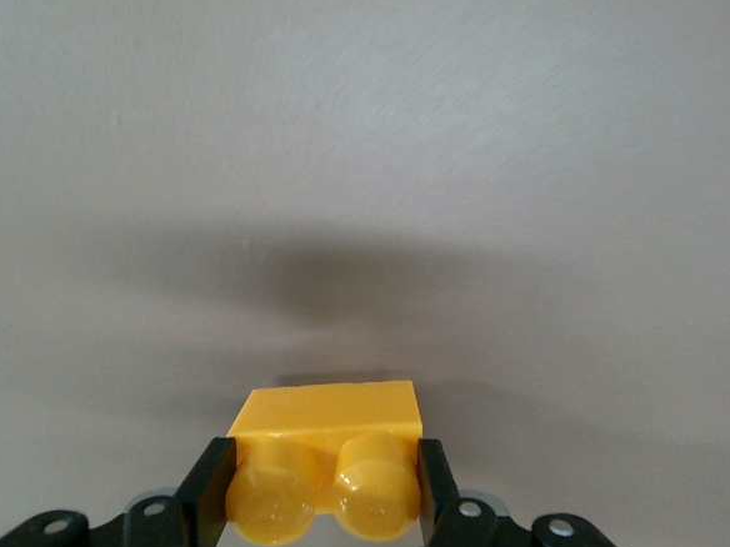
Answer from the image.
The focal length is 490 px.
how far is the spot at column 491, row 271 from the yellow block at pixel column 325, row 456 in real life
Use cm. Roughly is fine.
approximately 10 centimetres
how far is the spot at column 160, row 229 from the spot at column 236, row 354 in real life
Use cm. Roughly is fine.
approximately 6 centimetres
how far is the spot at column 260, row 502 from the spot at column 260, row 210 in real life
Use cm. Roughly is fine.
approximately 12 centimetres
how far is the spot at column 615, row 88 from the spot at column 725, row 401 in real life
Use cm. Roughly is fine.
approximately 15 centimetres
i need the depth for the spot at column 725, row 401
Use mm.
approximately 216 millimetres
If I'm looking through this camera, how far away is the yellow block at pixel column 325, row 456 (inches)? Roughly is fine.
approximately 6 inches
